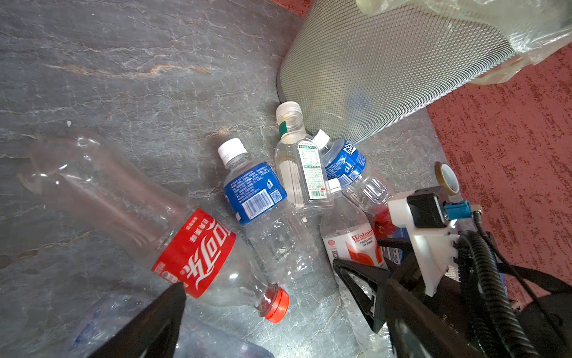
**Suppose you stand behind the camera facing the same way. Which shoulder, left or right, is the cola bottle near column 192, row 251 farther from?**
right

**Turned upside down, would this picture show the cola bottle near column 192, row 251 on the gripper's left?**
no

